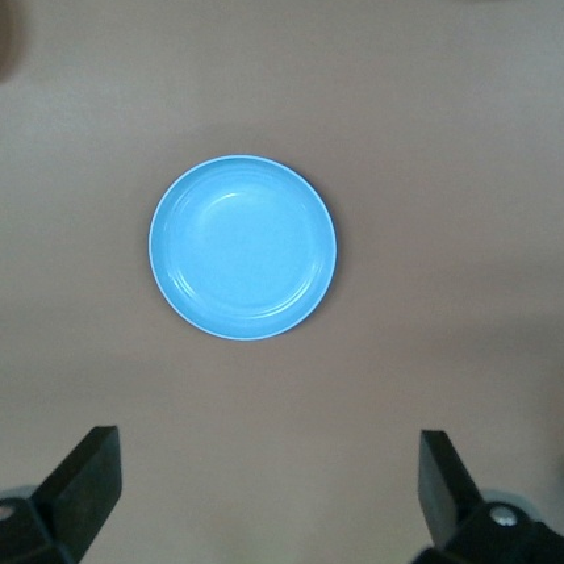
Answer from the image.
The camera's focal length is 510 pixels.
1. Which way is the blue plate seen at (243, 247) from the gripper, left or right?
left
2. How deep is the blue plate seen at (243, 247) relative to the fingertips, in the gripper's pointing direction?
402 millimetres
